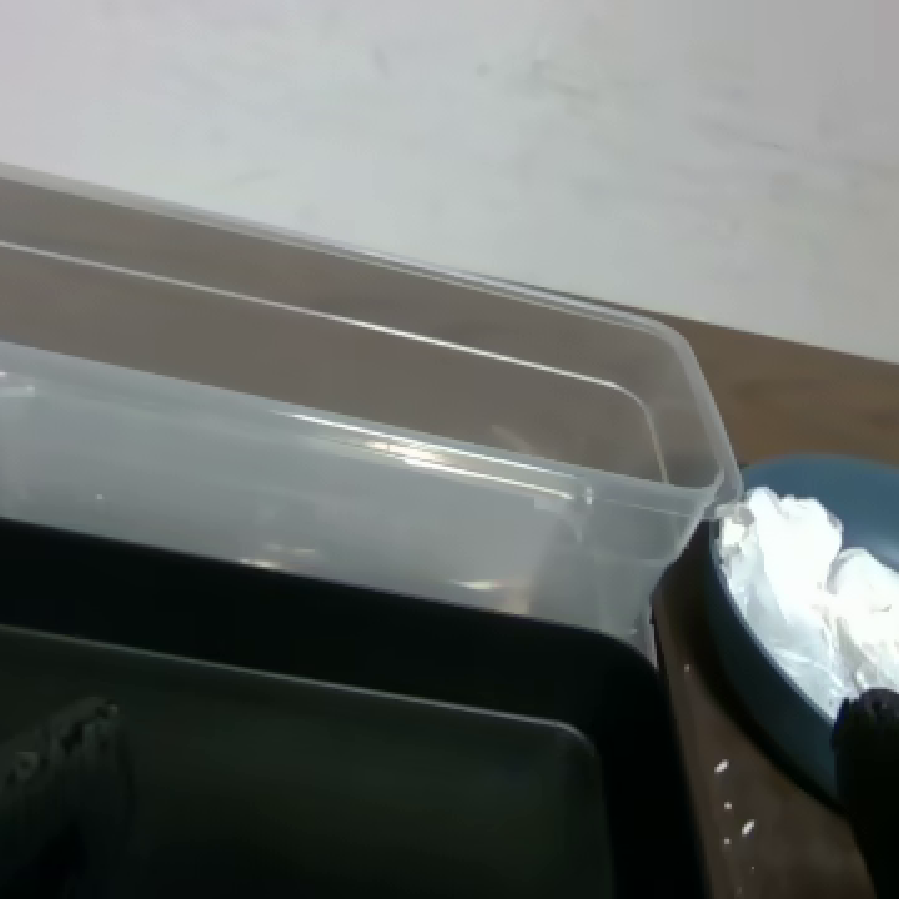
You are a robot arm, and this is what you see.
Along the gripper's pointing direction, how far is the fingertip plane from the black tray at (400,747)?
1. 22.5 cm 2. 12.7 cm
2
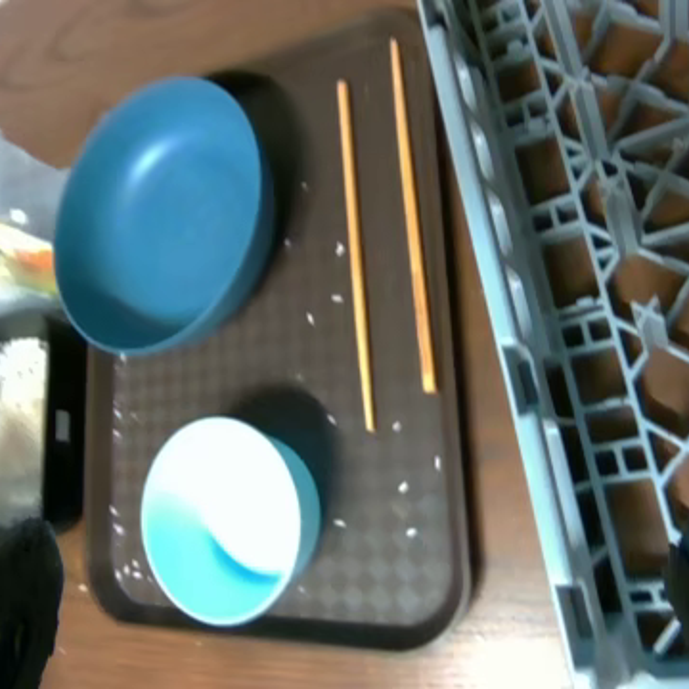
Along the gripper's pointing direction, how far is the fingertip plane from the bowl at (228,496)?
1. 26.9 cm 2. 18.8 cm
1
